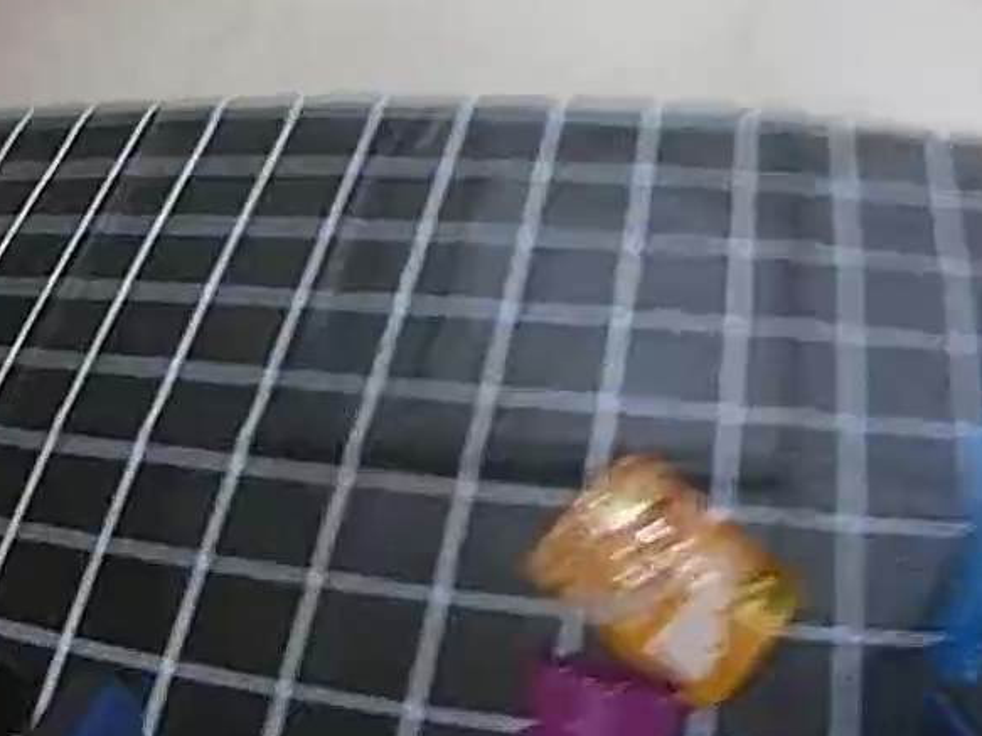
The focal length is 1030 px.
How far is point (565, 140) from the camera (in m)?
0.532
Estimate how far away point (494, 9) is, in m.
1.382
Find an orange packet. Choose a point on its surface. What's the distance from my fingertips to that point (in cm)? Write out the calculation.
Where the fingertips would meet: pixel (533, 687), depth ≈ 12.9 cm
Orange packet: pixel (664, 583), depth ≈ 37.3 cm
Ahead = object depth - fingertip depth = 37.3 - 12.9 = 24.4 cm
Right of the fingertips ≈ 5.0 cm
Down from the fingertips ≈ 3.0 cm
Straight-line distance = sqrt(ahead^2 + right^2 + down^2) = sqrt(24.4^2 + 5.0^2 + 3.0^2) = 25.1 cm
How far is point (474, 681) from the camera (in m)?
0.366
